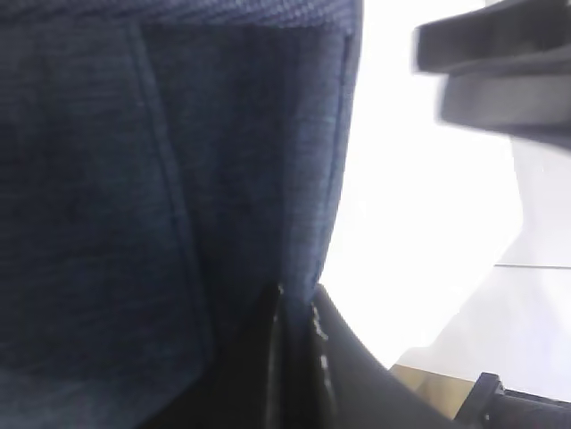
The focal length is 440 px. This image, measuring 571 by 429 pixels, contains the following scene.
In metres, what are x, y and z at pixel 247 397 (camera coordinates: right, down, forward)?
(-0.006, 0.030, 0.068)

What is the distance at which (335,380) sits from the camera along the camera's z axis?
0.241 feet

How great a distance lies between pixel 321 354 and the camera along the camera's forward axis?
0.082 metres

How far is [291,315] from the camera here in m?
0.104

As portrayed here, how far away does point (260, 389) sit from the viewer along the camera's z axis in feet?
0.232

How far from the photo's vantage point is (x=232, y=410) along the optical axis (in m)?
0.064

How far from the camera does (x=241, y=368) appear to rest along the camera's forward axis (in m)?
0.077

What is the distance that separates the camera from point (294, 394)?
0.328 ft

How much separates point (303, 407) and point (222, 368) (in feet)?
0.107

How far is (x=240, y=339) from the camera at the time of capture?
0.087 metres

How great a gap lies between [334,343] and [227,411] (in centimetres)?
2.8

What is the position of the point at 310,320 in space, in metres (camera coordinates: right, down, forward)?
(0.005, 0.026, 0.096)

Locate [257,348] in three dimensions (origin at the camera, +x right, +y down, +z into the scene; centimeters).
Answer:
(-0.5, 2.8, 8.4)

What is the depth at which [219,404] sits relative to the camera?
66mm
